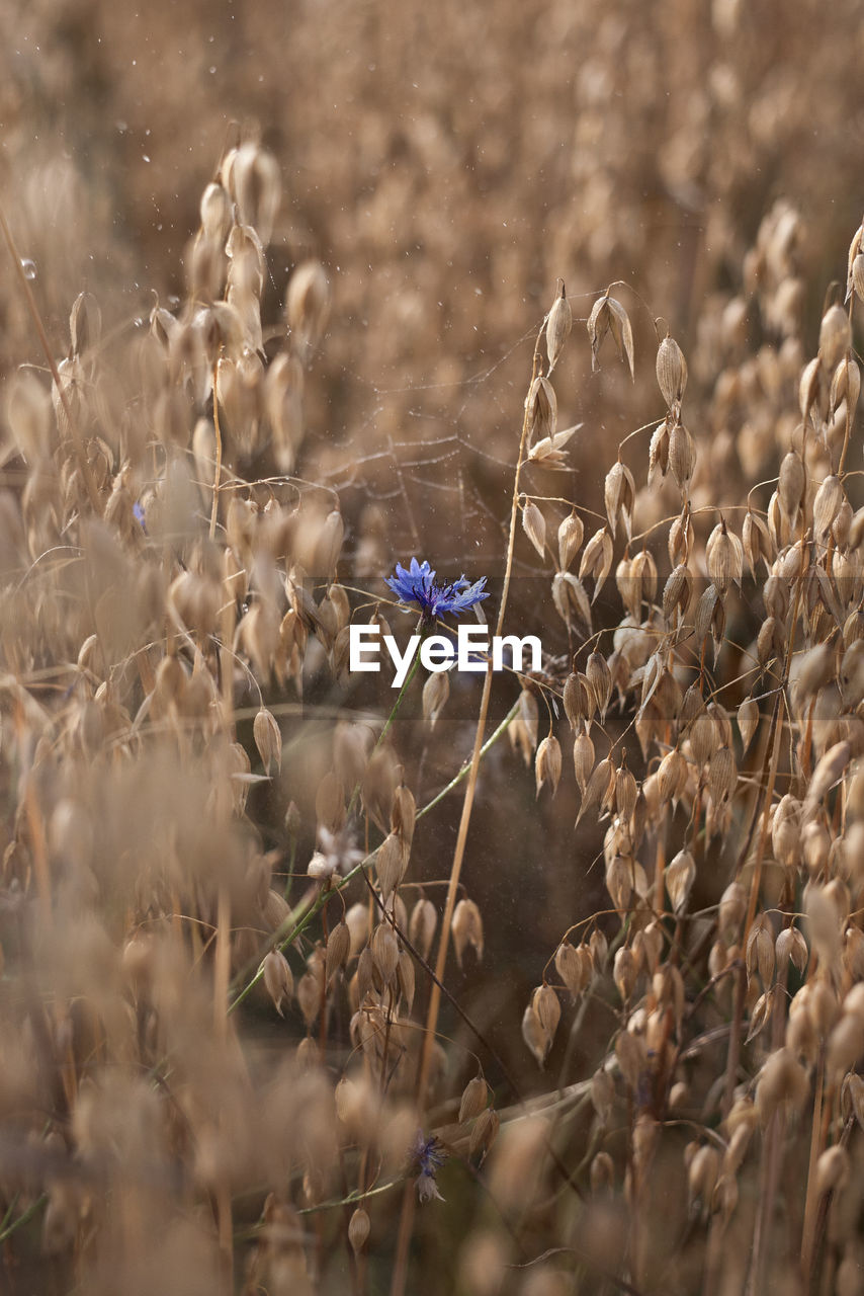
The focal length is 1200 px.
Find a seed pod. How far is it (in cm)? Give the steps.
Position in the image: (308, 305)
Opposite edges: (305, 357), (310, 260)
Apparent size = sqrt((310 - 305)^2 + (357 - 260)^2) = 97 px
Real size: about 2.5 cm
Distance = focal length * real size / apparent size = 1200 * 2.5 / 97 = 30.9 cm
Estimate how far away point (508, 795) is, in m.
0.42
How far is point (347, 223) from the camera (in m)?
0.40
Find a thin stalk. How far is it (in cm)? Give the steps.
Position in the image: (317, 899)
Opposite edges: (228, 1005), (516, 711)
Apparent size = sqrt((516 - 228)^2 + (1005 - 711)^2) = 412 px
Real size: about 11.6 cm
Distance = focal length * real size / apparent size = 1200 * 11.6 / 412 = 33.8 cm
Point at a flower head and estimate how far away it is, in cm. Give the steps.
Position in the image: (434, 592)
Opposite edges: (386, 579), (488, 597)
Apparent size = sqrt((488 - 386)^2 + (597 - 579)^2) = 104 px
Real size: about 2.8 cm
Distance = focal length * real size / apparent size = 1200 * 2.8 / 104 = 32.3 cm
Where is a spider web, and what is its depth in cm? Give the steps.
Position in the image: (438, 462)
Opposite edges: (350, 516), (570, 410)
Apparent size = sqrt((570 - 350)^2 + (516 - 410)^2) = 244 px
Real size: about 8.3 cm
Distance = focal length * real size / apparent size = 1200 * 8.3 / 244 = 40.8 cm
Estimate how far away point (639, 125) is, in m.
0.42
